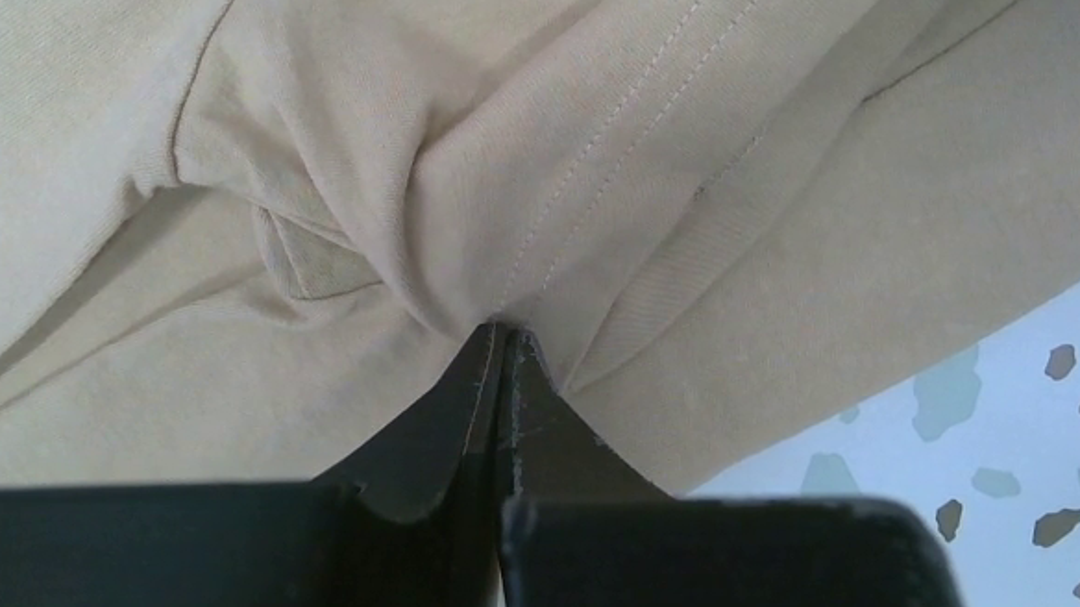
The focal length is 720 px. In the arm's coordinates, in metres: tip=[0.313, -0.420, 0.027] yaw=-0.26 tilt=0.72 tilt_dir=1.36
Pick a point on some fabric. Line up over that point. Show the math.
Fabric: at (722, 80)
Where the gripper would land: (509, 333)
Offset right in the picture ≈ 0.041 m
Offset up in the picture ≈ 0.053 m
Picture right, in the arm's axes = (cos(yaw), sin(yaw)) = (cos(-0.26), sin(-0.26)) = (0.966, -0.257)
Picture up, in the arm's axes = (-sin(yaw), cos(yaw)) = (0.257, 0.966)
Move = offset right · picture right + offset up · picture up = 0.041 · (0.966, -0.257) + 0.053 · (0.257, 0.966) = (0.053, 0.041) m
Goal = tip + move = (0.313, -0.420) + (0.053, 0.041) = (0.366, -0.379) m
Distance to move = √(0.053² + 0.041²) = 0.067 m
Lined up before moving (within 0.02 m)? 0.067 ≥ 0.02, so no
